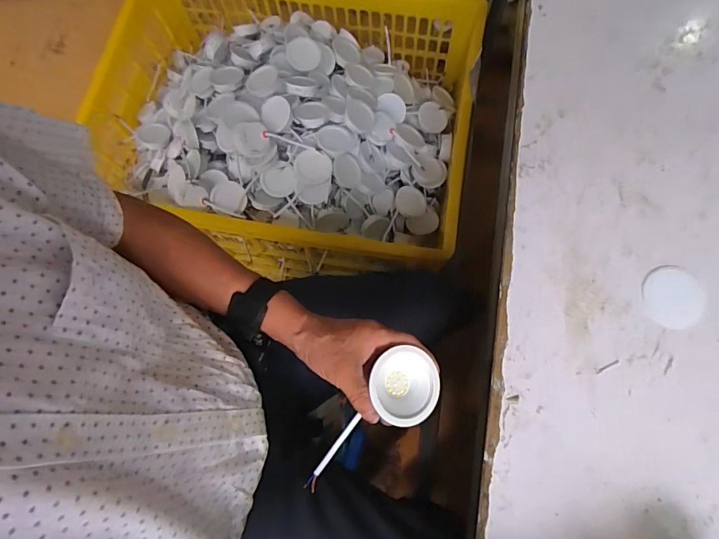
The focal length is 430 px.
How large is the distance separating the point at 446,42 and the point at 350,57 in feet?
0.845

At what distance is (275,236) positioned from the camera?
33.66 inches

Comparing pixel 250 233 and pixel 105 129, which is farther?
pixel 105 129

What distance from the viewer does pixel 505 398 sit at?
41.8cm

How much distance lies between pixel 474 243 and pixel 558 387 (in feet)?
2.524

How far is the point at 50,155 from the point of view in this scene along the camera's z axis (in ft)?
1.111

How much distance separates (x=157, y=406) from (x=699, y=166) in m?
0.579

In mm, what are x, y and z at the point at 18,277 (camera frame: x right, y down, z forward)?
(-182, 4, 230)

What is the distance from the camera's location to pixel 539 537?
38.5 cm

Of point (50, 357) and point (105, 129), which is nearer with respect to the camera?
point (50, 357)

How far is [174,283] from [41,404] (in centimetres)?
21.2

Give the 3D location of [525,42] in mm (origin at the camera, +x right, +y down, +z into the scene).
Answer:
(204, -279, 530)

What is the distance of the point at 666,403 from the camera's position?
412 millimetres

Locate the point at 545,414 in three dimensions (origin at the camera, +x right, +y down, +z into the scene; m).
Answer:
(0.179, 0.139, 0.415)

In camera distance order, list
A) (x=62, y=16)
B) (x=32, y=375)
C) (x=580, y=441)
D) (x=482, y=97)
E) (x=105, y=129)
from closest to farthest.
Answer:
(x=32, y=375), (x=580, y=441), (x=105, y=129), (x=482, y=97), (x=62, y=16)

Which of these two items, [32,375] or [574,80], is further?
[574,80]

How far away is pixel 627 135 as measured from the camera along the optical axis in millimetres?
487

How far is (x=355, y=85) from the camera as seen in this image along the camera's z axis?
0.954 metres

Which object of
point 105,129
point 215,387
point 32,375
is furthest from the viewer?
point 105,129

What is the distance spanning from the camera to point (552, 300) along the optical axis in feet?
1.454

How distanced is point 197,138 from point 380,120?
1.291 feet

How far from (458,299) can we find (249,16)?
3.043 feet

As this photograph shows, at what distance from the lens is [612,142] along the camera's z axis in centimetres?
48.6
